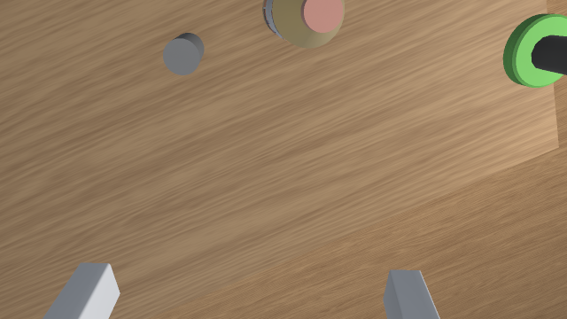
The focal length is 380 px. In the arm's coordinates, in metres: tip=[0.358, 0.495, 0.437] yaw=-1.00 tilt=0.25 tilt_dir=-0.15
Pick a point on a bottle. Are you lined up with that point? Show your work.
Bottle: pixel (307, 12)
Where the gripper would land: (230, 68)
Offset right in the image ≈ 0.058 m
Offset up in the image ≈ 0.064 m
Image right, in the arm's axes = (cos(yaw), sin(yaw)) = (cos(-1.00), sin(-1.00)) = (0.540, -0.841)
Image up, in the arm's axes = (-sin(yaw), cos(yaw)) = (0.841, 0.540)
Move = offset right · image right + offset up · image up = 0.058 · (0.540, -0.841) + 0.064 · (0.841, 0.540) = (0.085, -0.014) m
Goal = tip + move = (0.358, 0.495) + (0.085, -0.014) = (0.443, 0.481) m
Length of the move = √(0.085² + (-0.014)²) = 0.086 m
Lined up (within 0.02 m)? 0.086 ≥ 0.02, so no
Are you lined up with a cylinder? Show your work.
Cylinder: pixel (183, 53)
Where the gripper would land: (230, 68)
Offset right in the image ≈ -0.043 m
Offset up in the image ≈ 0.025 m
Image right, in the arm's axes = (cos(yaw), sin(yaw)) = (cos(-1.00), sin(-1.00)) = (0.540, -0.841)
Image up, in the arm's axes = (-sin(yaw), cos(yaw)) = (0.841, 0.540)
Move = offset right · image right + offset up · image up = -0.043 · (0.540, -0.841) + 0.025 · (0.841, 0.540) = (-0.002, 0.050) m
Goal = tip + move = (0.358, 0.495) + (-0.002, 0.050) = (0.356, 0.545) m
Length of the move = √((-0.002)² + 0.050²) = 0.050 m
Lined up (within 0.02 m)? 0.050 ≥ 0.02, so no
